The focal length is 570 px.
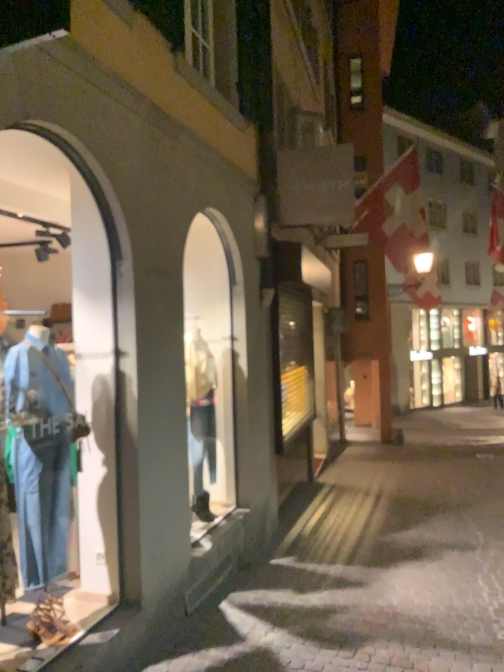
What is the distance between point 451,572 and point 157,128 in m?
4.10

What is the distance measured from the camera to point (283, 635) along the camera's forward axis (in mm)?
3504

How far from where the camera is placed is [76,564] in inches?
134

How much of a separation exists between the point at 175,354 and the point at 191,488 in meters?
1.11

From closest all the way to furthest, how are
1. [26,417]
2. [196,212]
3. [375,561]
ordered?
[26,417], [196,212], [375,561]

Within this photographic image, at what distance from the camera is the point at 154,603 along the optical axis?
3.43 metres

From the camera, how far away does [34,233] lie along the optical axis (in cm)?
417

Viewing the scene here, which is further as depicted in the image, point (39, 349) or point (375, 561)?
point (375, 561)

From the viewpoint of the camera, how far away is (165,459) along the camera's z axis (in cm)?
358

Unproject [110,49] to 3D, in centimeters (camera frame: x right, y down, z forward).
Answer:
(-78, -154, 314)

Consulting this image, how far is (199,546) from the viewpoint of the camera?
4234 millimetres

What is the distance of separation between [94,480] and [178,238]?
166 cm

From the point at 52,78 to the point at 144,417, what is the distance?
1868 mm

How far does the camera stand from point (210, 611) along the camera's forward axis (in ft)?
12.5

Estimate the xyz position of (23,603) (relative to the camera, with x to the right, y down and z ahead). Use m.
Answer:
(-1.15, 1.39, 2.86)

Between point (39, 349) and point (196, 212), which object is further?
point (196, 212)

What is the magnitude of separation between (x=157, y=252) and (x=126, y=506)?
5.07 feet

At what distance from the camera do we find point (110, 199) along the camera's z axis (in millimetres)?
3242

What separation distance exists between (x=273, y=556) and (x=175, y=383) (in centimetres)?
210

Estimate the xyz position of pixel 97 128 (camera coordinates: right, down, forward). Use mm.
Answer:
(-823, -1071, 3039)

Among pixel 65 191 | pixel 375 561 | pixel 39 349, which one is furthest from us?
pixel 375 561

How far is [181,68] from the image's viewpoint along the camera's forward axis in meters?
4.08

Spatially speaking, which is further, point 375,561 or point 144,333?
point 375,561
